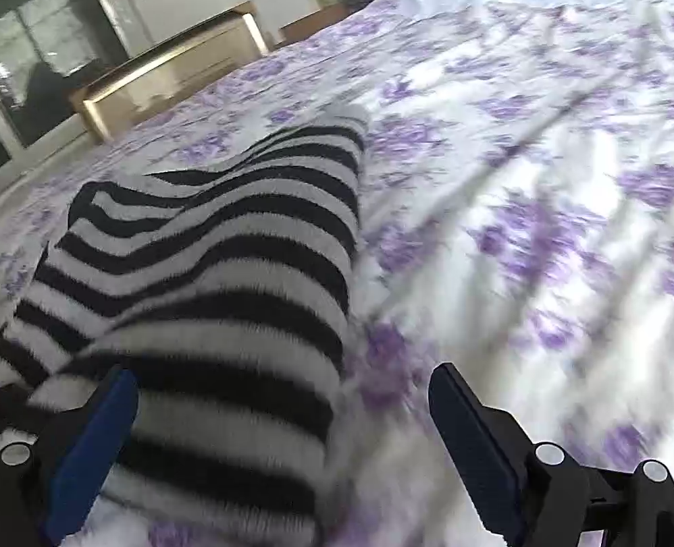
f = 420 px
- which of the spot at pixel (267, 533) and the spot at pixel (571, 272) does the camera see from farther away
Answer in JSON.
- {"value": "spot at pixel (571, 272)"}
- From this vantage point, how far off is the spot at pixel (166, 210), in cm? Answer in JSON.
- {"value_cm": 24.5}
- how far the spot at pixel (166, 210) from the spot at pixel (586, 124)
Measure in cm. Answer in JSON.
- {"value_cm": 31.4}
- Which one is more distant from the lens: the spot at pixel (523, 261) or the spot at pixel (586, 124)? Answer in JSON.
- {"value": "spot at pixel (586, 124)"}
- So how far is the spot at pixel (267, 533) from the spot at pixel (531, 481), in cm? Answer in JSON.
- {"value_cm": 7.6}
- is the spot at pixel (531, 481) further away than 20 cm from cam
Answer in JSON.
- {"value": false}
